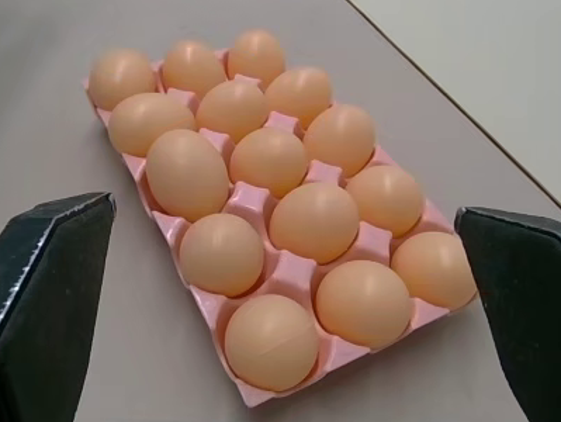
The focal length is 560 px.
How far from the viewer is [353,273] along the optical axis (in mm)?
250

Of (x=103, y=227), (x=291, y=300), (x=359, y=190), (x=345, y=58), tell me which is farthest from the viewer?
(x=345, y=58)

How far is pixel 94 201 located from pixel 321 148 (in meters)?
0.227

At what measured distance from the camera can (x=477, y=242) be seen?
3.89 inches

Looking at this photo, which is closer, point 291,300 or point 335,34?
point 291,300

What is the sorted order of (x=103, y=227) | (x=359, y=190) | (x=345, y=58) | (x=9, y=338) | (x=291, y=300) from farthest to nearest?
(x=345, y=58) → (x=359, y=190) → (x=291, y=300) → (x=103, y=227) → (x=9, y=338)

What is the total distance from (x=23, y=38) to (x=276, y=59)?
0.655 ft

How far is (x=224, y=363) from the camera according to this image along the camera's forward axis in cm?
23.0

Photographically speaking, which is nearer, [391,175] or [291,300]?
[291,300]

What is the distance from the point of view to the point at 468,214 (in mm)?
102

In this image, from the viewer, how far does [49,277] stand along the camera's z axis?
0.068 metres

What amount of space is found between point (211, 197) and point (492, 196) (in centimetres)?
18.5

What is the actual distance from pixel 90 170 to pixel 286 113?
12.2cm

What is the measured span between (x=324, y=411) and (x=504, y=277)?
173 millimetres

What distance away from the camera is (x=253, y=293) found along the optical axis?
0.836ft

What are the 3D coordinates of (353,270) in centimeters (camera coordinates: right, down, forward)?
(3.2, 2.6, 25.1)

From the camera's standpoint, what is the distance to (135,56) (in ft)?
1.115

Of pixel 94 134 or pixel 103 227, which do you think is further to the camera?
pixel 94 134

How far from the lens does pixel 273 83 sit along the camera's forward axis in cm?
34.5

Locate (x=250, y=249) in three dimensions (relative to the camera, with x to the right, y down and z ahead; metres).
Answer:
(-0.013, 0.017, 0.248)

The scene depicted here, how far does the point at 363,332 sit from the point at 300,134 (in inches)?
5.37

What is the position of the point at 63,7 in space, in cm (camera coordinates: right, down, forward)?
(-18.0, -16.9, 44.3)

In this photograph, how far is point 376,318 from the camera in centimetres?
23.8
